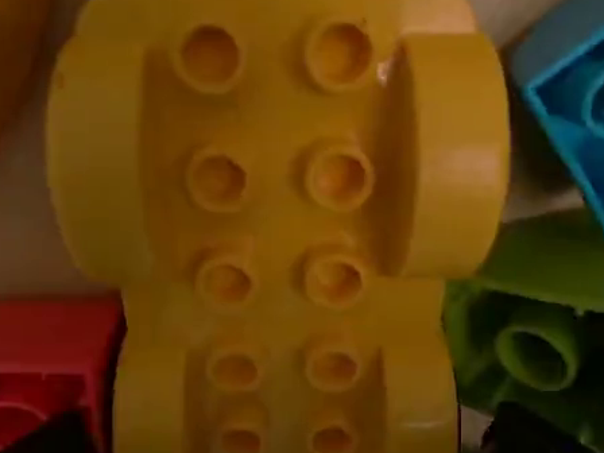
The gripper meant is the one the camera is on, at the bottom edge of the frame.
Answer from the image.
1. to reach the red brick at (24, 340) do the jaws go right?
No.
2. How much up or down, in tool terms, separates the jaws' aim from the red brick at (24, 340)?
Move 1.9 centimetres up.
